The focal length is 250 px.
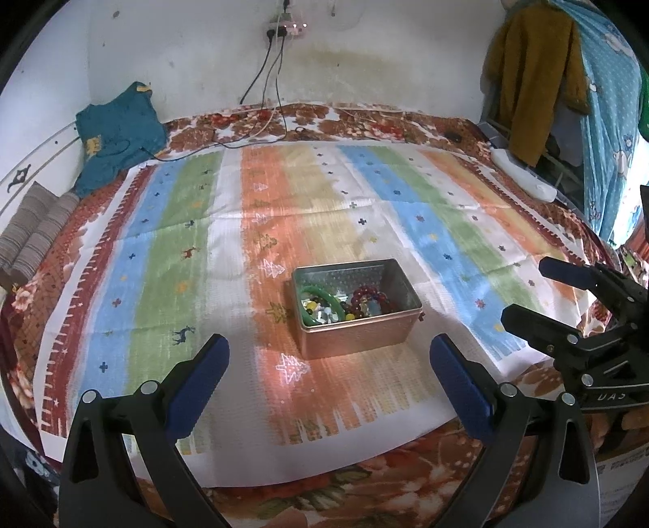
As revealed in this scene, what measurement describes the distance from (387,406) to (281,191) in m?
0.481

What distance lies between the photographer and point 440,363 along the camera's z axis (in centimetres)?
9.7

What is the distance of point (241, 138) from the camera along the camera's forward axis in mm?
770

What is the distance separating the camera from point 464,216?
0.569 m

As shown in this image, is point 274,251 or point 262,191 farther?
point 262,191

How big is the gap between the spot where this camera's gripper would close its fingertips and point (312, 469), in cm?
16.9

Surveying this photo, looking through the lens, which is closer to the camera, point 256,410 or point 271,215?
point 256,410

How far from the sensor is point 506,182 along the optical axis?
0.826 m

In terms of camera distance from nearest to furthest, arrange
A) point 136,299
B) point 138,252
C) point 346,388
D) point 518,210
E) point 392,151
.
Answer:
point 346,388 → point 136,299 → point 138,252 → point 518,210 → point 392,151

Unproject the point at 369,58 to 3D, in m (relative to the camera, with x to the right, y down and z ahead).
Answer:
(0.186, -0.970, 0.846)

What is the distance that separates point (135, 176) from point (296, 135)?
585 mm

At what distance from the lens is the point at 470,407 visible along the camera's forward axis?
2.62 inches

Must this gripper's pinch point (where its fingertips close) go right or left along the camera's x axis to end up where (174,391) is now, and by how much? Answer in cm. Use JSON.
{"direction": "left", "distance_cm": 5.2}

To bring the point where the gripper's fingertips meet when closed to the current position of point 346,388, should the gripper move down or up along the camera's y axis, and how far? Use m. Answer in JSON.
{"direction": "down", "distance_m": 0.100}

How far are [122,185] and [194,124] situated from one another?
0.454m

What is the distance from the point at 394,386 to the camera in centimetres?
25.9

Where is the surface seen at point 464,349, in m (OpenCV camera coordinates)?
(0.181, 0.109, 0.287)

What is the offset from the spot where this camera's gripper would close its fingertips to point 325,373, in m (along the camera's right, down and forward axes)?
(-0.004, 0.088, 0.141)

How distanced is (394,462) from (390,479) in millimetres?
20

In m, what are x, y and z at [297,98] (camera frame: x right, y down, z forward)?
(-0.147, -0.773, 0.948)

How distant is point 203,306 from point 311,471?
9.86 inches

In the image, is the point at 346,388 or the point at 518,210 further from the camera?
the point at 518,210

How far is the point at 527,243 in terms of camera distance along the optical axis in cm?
52.7

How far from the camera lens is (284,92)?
2.992 feet

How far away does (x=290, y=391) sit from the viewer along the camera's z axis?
24.8 centimetres

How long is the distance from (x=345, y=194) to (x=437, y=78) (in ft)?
3.457

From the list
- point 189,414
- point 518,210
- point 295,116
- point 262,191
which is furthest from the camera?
point 295,116
